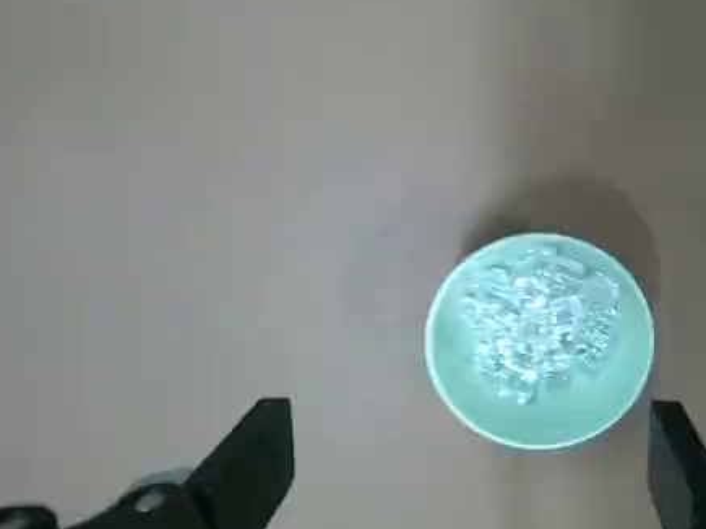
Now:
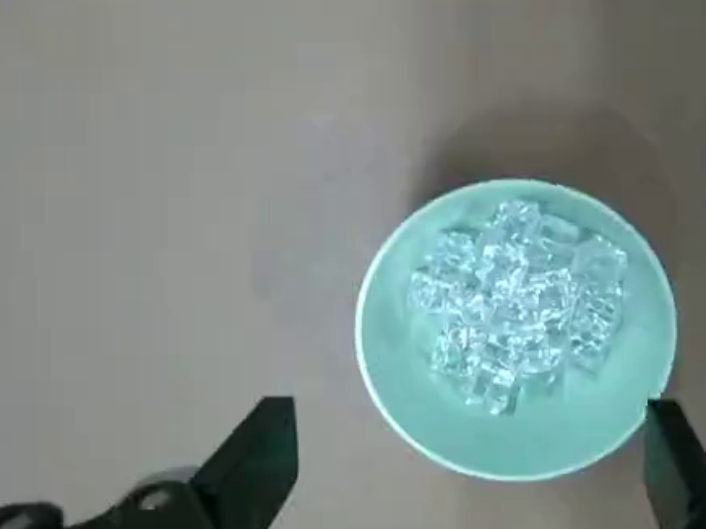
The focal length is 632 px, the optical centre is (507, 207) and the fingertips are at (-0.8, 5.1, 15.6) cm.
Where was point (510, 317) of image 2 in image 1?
[535, 330]
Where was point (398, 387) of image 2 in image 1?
[453, 380]
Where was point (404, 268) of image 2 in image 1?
[457, 294]
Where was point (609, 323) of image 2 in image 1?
[606, 336]
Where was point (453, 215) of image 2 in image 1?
[494, 256]
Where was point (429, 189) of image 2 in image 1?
[475, 236]
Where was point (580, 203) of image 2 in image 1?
[584, 249]
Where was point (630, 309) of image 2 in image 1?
[621, 325]
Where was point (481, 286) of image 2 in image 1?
[513, 308]
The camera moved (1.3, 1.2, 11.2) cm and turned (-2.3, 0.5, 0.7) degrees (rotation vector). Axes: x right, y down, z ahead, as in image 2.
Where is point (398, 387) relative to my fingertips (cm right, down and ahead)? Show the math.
In image 1: (453, 380)
Lens distortion: small
With the camera's turn undone = (453, 380) rotated by (2.3, -0.5, -0.7) degrees = (450, 354)
Shift in x = 450 - 398 = 52 px
Pixels from centre = 450 - 507 = -57 px
Depth = (focal length · move right - pixels from centre · move ahead) / shift = (632 · 1.3 - (-57) · 11.2) / 52 = (821.6 - (-638.4)) / 52 = 1460 / 52 = 28.1 cm
Right of the camera = (x - centre x) · depth / focal length = (398 - 507) · 28.1 / 632 = -4.8 cm
Down from the camera = (y - centre y) · depth / focal length = (387 - 207) · 28.1 / 632 = 8.0 cm
Offset = (right, down, depth) - fingertips = (-4.8, 8.0, 28.1) - (-0.8, 5.1, 15.6) = (-4.0, 2.9, 12.5) cm
If I closed now, would that point be between the fingertips? no
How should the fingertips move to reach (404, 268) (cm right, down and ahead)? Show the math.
In image 1: (457, 294)
Lens distortion: small
With the camera's turn undone = (457, 294) rotated by (2.3, -0.5, -0.7) degrees = (453, 269)
Shift in x = 453 - 404 = 49 px
Pixels from centre = 453 - 507 = -54 px
Depth = (focal length · move right - pixels from centre · move ahead) / shift = (632 · 1.3 - (-54) · 11.2) / 49 = (821.6 - (-604.8)) / 49 = 1426.4 / 49 = 29.1 cm
Right of the camera = (x - centre x) · depth / focal length = (404 - 507) · 29.1 / 632 = -4.7 cm
Down from the camera = (y - centre y) · depth / focal length = (268 - 207) · 29.1 / 632 = 2.8 cm
Offset = (right, down, depth) - fingertips = (-4.7, 2.8, 29.1) - (-0.8, 5.1, 15.6) = (-3.9, -2.3, 13.5) cm
If I closed now, would that point be between the fingertips? no
